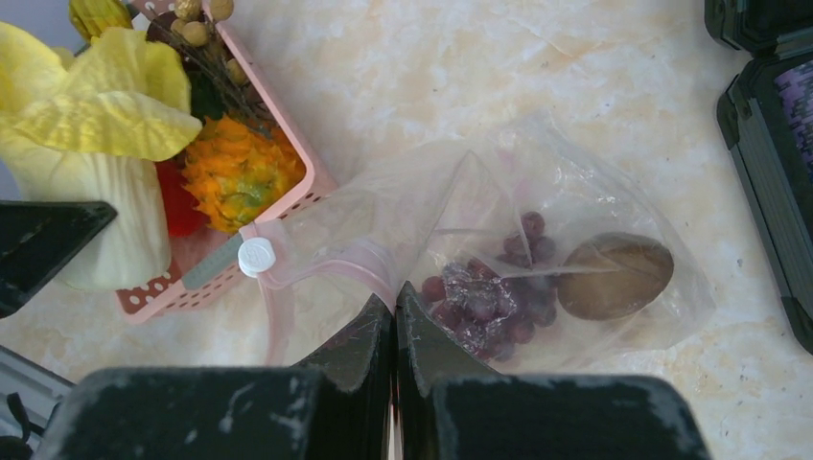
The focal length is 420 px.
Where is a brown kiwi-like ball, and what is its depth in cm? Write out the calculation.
Position in the image: (602, 296)
Opposite edges: (615, 233), (615, 318)
Size in pixels = 318 - 233 = 85 px
Physical size ≈ 6.6 cm
Distance = focal length · physical size / size in pixels = 420 · 6.6 / 85 = 32.6 cm
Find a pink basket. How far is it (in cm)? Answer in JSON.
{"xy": [159, 297], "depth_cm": 33.9}
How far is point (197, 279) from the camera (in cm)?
33.2
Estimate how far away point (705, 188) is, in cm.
32.1
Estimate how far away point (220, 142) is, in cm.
33.0
